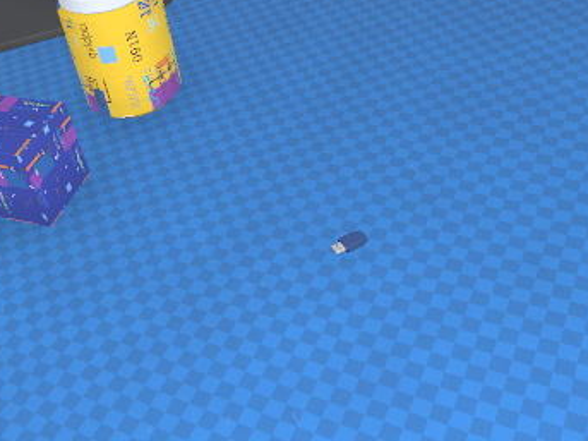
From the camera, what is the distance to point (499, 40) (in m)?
0.69

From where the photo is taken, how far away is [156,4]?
615 mm

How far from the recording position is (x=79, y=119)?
0.67 metres

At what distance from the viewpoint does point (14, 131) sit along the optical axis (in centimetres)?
54.4

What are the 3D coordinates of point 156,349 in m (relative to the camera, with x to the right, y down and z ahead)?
(-0.088, 0.083, 0.486)

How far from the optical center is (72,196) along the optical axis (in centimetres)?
59.7

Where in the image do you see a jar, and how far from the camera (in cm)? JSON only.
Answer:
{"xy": [119, 33], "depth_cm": 60.0}

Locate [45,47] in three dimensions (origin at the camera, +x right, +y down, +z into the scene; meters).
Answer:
(-0.261, -0.182, 0.771)

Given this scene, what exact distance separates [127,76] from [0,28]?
25.7cm

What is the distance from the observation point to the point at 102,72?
625 mm

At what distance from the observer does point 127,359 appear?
48.2 centimetres

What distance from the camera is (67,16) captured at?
59.9 centimetres
